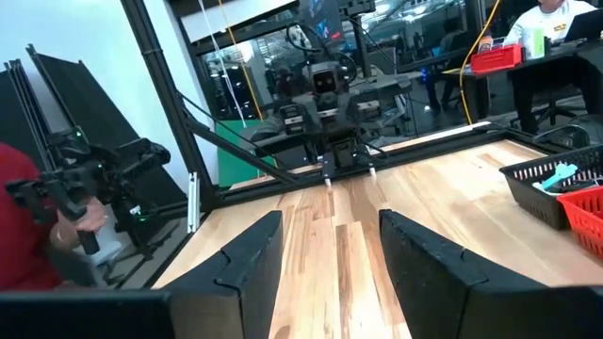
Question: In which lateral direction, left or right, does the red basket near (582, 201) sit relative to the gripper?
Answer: right

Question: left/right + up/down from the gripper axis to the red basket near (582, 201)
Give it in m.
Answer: right: 0.29, down: 0.09

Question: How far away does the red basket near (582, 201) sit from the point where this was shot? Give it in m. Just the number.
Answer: 0.33

